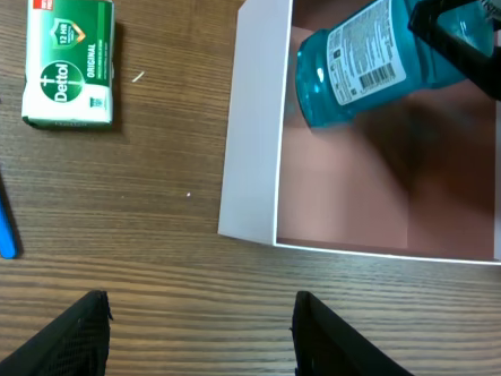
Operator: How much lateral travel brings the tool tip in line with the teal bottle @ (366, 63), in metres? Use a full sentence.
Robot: I need to move sideways to line up with the teal bottle @ (366, 63), and the move is 0.109 m right.
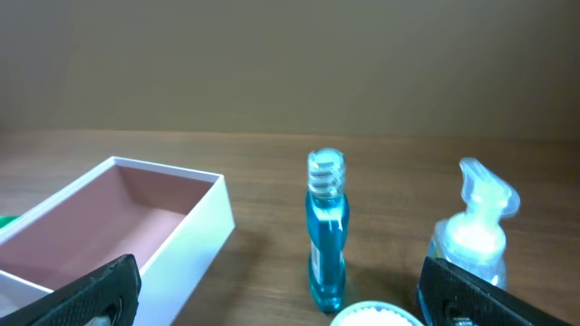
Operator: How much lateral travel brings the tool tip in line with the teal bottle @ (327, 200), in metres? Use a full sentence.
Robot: I need to move sideways to line up with the teal bottle @ (327, 200), and the move is 0.033 m right.
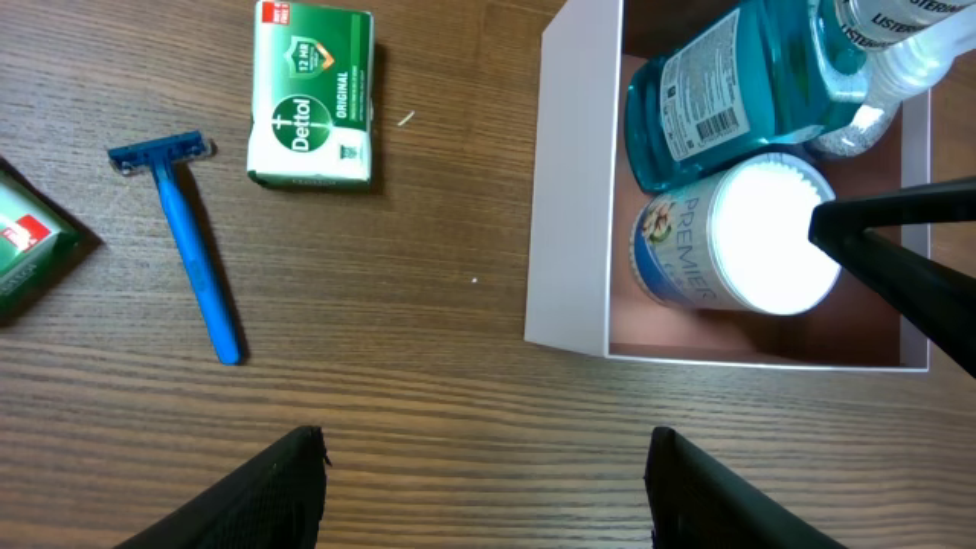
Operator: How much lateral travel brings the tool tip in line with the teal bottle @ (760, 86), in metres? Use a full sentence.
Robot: I need to move sideways to line up with the teal bottle @ (760, 86), and the move is 0.120 m right.
